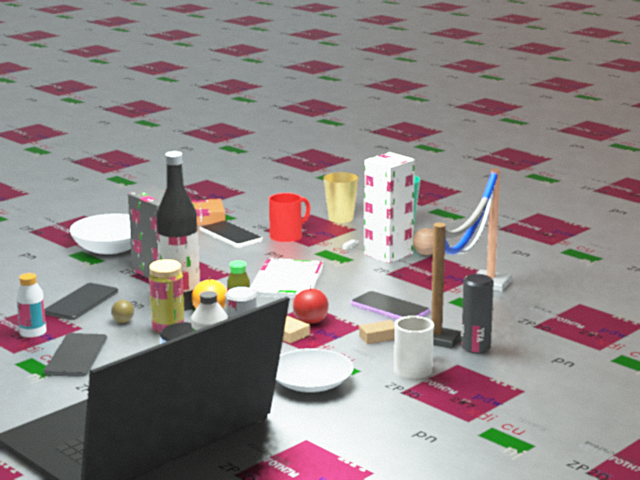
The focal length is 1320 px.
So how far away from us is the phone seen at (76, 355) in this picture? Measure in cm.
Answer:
231
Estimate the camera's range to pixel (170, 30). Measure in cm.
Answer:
495
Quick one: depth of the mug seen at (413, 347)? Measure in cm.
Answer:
222
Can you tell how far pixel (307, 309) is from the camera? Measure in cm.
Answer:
242
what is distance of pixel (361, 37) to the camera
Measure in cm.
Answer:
481
